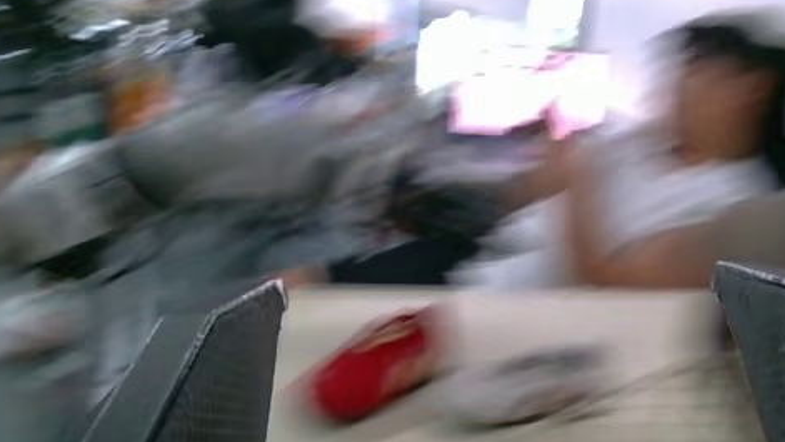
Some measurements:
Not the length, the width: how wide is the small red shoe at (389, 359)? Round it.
Approx. 6 centimetres
